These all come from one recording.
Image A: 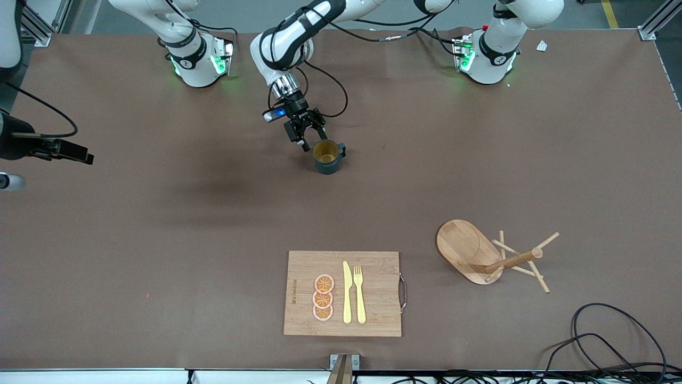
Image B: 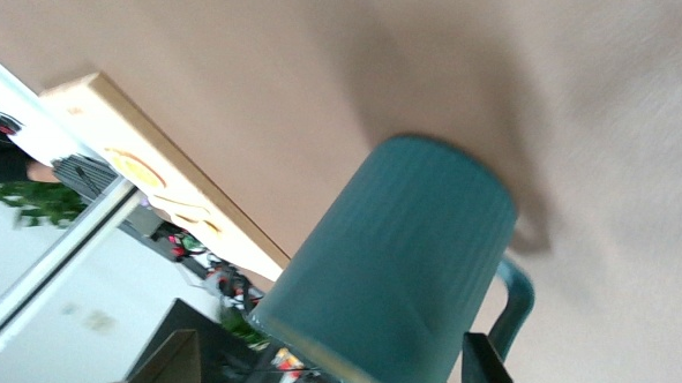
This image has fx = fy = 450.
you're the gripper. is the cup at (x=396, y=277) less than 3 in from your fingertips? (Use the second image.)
Yes.
